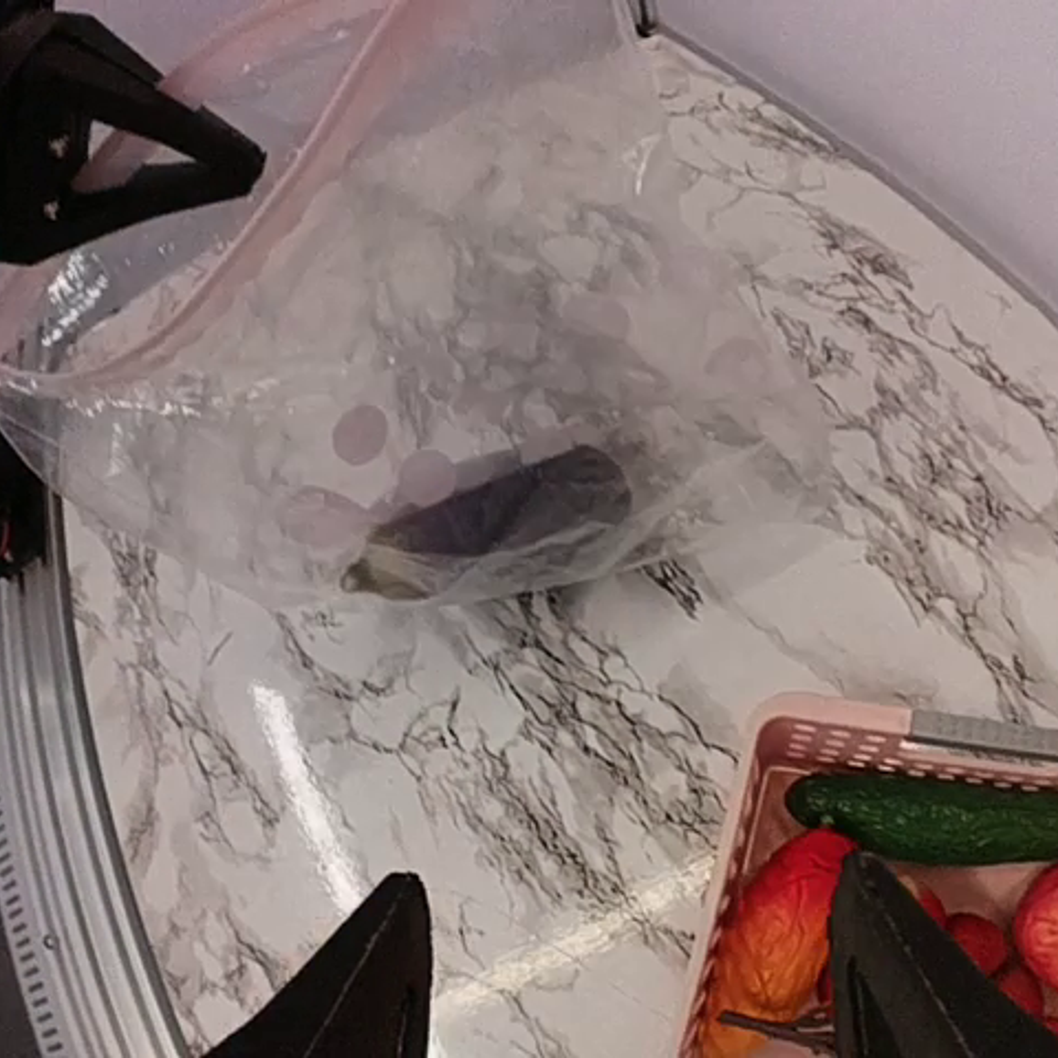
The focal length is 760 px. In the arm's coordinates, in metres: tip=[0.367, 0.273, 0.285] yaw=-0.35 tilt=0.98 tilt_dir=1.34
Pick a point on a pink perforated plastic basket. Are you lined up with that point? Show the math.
Pink perforated plastic basket: at (805, 732)
Going straight down, the gripper lands at: (708, 908)
Gap right in the picture ~ 0.043 m
Gap up in the picture ~ 0.070 m
Picture right, in the arm's axes = (cos(yaw), sin(yaw)) = (cos(-0.35), sin(-0.35)) = (0.939, -0.343)
Picture up, in the arm's axes = (-sin(yaw), cos(yaw)) = (0.343, 0.939)
Move = gap right * picture right + gap up * picture up = 0.043 * (0.939, -0.343) + 0.070 * (0.343, 0.939) = (0.064, 0.051) m
Target = tip + move = (0.367, 0.273) + (0.064, 0.051) = (0.431, 0.324) m
Length of the move = sqrt(0.064**2 + 0.051**2) = 0.082 m
Lined up (within 0.02 m)? 0.082 >= 0.02, so no
